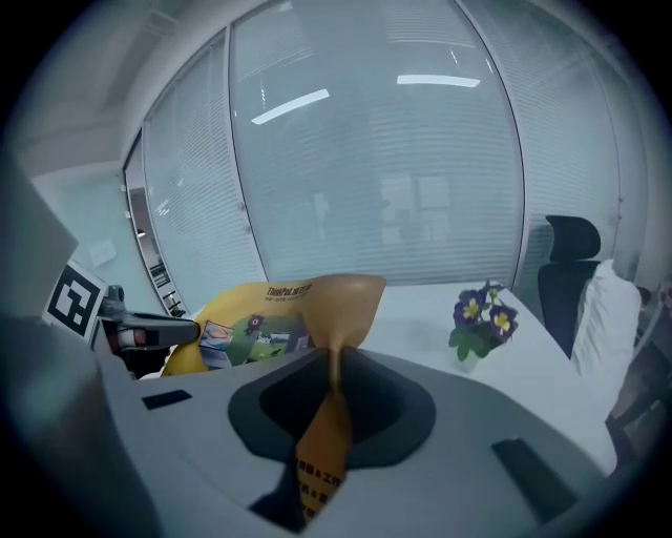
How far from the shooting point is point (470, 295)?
7.27 inches

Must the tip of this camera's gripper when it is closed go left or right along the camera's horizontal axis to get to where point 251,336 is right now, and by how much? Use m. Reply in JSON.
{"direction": "left", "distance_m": 0.096}

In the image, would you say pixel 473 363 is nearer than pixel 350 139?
Yes

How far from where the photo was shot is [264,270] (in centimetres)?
66.5

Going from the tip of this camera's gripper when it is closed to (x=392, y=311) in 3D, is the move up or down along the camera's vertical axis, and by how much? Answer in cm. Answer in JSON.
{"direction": "down", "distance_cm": 5.7}

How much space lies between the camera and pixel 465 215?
406 millimetres

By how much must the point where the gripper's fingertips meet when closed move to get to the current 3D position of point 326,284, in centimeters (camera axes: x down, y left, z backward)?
(-3.8, 0.4, -4.5)

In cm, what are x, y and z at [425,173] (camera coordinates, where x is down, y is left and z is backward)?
(-28.2, -26.2, -39.3)

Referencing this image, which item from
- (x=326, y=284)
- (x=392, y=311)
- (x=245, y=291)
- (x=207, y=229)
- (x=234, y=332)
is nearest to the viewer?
(x=326, y=284)

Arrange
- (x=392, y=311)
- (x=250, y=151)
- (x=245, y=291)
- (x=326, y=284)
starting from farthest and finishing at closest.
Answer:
(x=250, y=151), (x=392, y=311), (x=245, y=291), (x=326, y=284)

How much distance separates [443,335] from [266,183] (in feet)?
2.31

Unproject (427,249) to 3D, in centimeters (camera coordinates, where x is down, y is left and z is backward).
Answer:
(-6.4, -29.7, -47.7)

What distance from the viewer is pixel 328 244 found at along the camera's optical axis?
21.72 inches

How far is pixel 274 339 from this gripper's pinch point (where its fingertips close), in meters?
0.09

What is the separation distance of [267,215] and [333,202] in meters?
0.27

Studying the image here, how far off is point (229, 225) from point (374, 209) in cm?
61.6

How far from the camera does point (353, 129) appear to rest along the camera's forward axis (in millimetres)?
386

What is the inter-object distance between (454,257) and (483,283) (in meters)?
0.13

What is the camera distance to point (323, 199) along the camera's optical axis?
49.3 centimetres

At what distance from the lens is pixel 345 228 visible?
20.31 inches

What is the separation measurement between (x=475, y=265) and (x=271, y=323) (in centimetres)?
63.0

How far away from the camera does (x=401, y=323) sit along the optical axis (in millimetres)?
344

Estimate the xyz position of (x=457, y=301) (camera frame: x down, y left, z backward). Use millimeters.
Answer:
(86, -323, -363)

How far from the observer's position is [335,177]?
1.501 feet

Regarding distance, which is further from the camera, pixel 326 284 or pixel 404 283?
pixel 404 283

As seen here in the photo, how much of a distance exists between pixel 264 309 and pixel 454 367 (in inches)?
12.71

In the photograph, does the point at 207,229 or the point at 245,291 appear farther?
the point at 207,229
